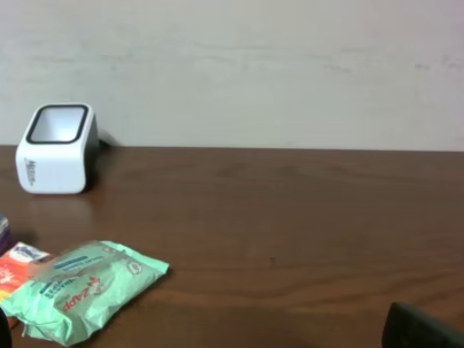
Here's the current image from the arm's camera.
Q1. If the package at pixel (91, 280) and the packet at pixel (4, 277) were packed in a box in reverse order from how the photo shows them, which side would the packet at pixel (4, 277) be on, left or right? Answer in JSON.
A1. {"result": "right"}

Q2. Suppose something hits the package on the side next to the packet at pixel (4, 277). Does the package move right or left in the image? Answer in JSON.
A2. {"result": "right"}

